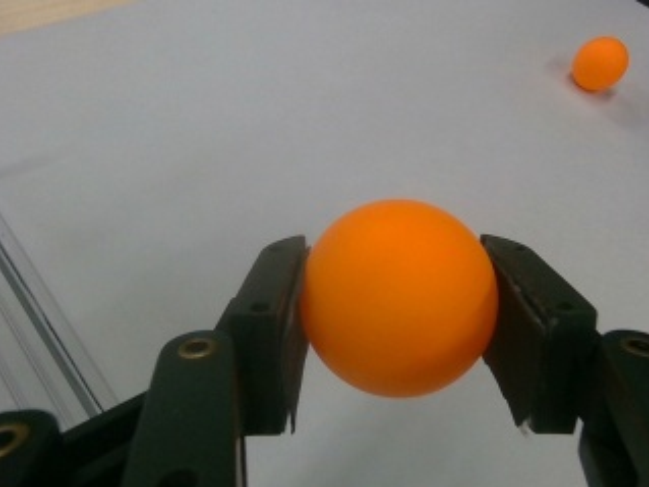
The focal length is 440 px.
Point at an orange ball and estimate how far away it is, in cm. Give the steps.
Location: (599, 66)
Edges: (600, 37), (600, 90)
Size in the image = 90 - 37 = 53 px
Real size ≈ 3.9 cm
Distance from the camera = focal length · real size / size in the image = 440 · 3.9 / 53 = 32.4 cm
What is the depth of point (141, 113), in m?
0.27
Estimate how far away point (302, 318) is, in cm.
8.7
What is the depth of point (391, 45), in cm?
34.9
